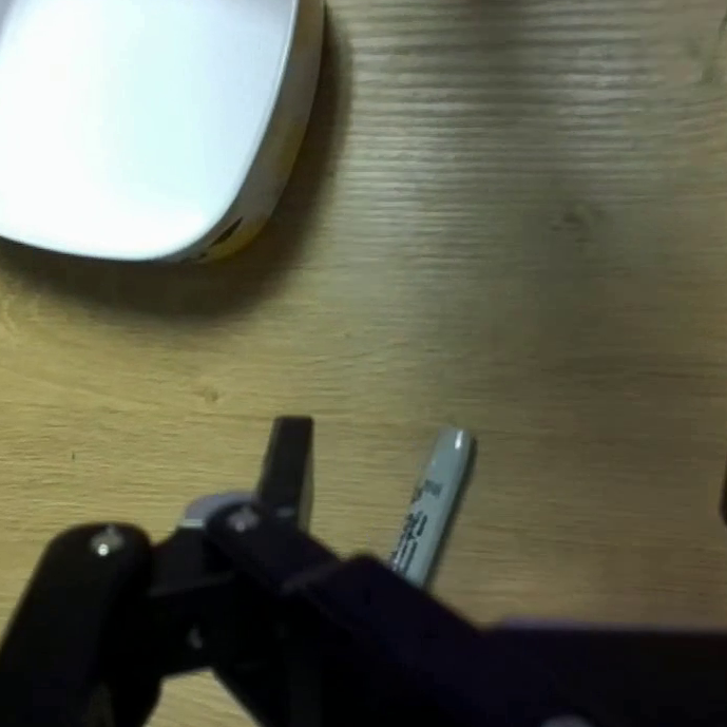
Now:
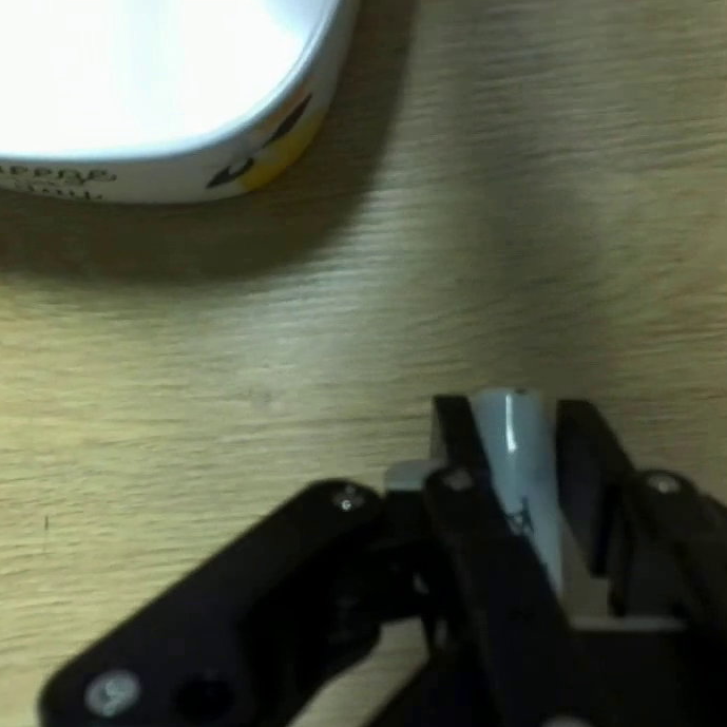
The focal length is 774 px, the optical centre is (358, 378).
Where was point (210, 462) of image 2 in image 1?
[174, 433]
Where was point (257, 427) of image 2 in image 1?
[206, 415]
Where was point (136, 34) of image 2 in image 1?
[158, 146]
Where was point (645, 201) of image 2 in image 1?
[478, 297]
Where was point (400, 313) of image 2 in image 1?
[305, 353]
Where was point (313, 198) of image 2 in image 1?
[259, 268]
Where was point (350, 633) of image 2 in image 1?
on the gripper
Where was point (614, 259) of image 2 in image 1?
[451, 335]
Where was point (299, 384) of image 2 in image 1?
[235, 391]
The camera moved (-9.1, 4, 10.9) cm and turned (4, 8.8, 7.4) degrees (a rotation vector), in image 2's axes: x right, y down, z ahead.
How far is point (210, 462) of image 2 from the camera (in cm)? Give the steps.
Same point in image 1: (174, 433)
Lens distortion: small
With the camera's turn undone = (174, 433) rotated by (-4, -8.8, -7.4) degrees = (54, 524)
Disparity in x = 54 - 210 = -156 px
Pixels from centre = 54 - 358 = -304 px
Depth = (focal length × move right - pixels from centre × move ahead) / disparity = (774 × (-9.1) - (-304) × 10.9) / (-156) = (-7043.4 - (-3313.6)) / (-156) = -3729.8 / (-156) = 23.9 cm
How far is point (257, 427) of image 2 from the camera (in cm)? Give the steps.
Same point in image 1: (206, 415)
Lens distortion: small
With the camera's turn undone = (206, 415) rotated by (-4, -8.8, -7.4) degrees = (86, 500)
Disparity in x = 86 - 257 = -171 px
Pixels from centre = 86 - 358 = -272 px
Depth = (focal length × move right - pixels from centre × move ahead) / disparity = (774 × (-9.1) - (-272) × 10.9) / (-171) = (-7043.4 - (-2964.8)) / (-171) = -4078.6 / (-171) = 23.9 cm
